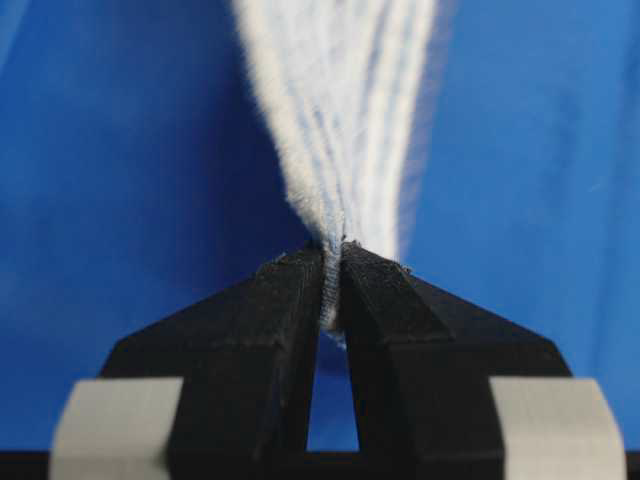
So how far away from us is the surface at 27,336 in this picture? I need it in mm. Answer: Roughly 238mm.
